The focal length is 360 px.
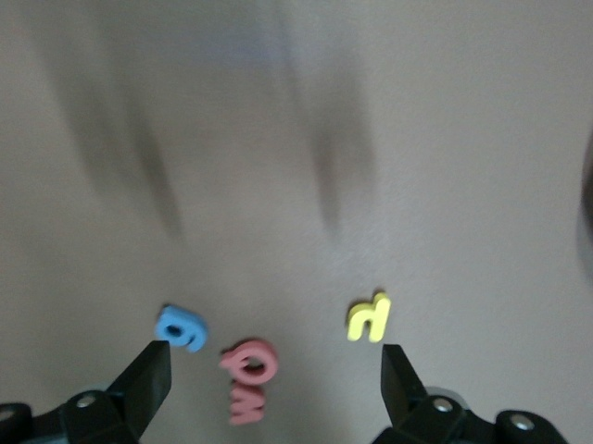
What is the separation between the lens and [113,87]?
18.7 centimetres

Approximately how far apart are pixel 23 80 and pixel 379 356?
271 millimetres

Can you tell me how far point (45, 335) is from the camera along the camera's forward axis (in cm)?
24.6

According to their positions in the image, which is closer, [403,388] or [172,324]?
[403,388]

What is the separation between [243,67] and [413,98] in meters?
0.091

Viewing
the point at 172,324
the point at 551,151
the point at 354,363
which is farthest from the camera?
the point at 354,363

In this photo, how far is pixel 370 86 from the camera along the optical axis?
0.187 meters

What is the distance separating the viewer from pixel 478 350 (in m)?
0.252

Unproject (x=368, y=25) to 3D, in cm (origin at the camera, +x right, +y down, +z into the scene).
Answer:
(3.4, -10.0, 17.7)

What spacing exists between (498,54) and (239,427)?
0.999 ft

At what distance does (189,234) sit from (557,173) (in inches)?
8.62

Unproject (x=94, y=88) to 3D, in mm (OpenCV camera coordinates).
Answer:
(-108, -72, 187)

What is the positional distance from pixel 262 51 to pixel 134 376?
15.7cm

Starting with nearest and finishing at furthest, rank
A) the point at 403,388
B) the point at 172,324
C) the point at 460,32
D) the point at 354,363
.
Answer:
the point at 403,388, the point at 460,32, the point at 172,324, the point at 354,363

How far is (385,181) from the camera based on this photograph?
207mm

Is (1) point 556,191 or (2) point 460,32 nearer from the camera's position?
(2) point 460,32

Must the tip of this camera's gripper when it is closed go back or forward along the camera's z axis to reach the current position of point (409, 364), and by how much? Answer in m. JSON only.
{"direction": "back", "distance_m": 0.034}

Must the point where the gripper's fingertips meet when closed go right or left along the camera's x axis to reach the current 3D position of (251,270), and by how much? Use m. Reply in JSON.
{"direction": "left", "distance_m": 0.020}

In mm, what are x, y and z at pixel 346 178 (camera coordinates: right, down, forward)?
(27, -27, 206)

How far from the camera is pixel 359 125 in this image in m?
0.195

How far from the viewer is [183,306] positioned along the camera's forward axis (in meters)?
0.238

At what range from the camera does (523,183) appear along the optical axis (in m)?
0.207

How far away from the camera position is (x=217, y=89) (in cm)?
18.8

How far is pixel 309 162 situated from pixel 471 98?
0.303 ft

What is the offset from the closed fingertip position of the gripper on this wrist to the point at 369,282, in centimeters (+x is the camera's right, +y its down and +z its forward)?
(5.5, -2.6, 6.7)

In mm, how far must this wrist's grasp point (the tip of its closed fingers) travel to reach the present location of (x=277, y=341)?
87

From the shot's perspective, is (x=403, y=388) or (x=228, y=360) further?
(x=228, y=360)
